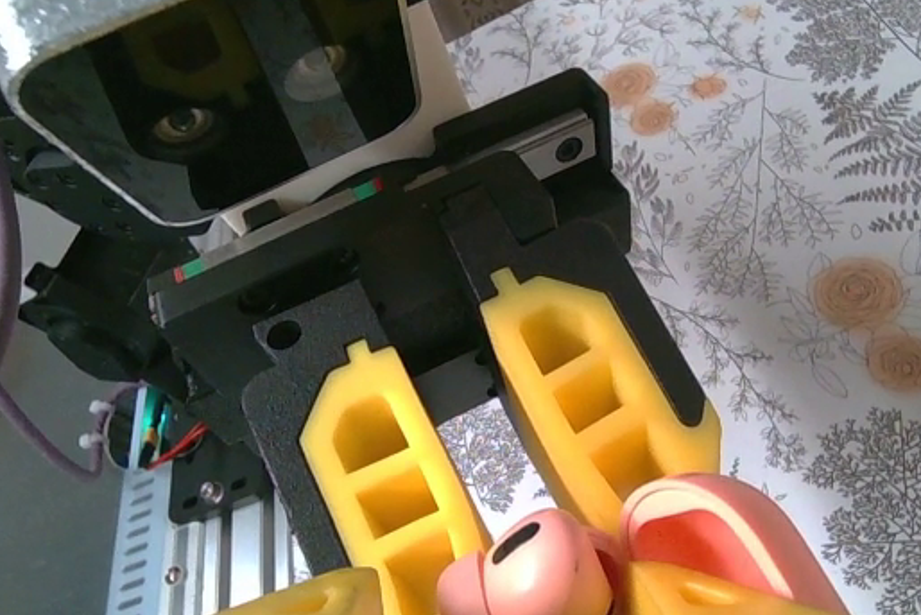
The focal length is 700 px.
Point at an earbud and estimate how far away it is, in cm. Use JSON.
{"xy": [536, 590], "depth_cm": 8.4}
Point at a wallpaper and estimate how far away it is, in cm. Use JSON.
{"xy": [832, 76], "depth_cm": 40.6}
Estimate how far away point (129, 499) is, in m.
0.450
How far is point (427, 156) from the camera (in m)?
0.140
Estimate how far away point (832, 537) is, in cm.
28.6
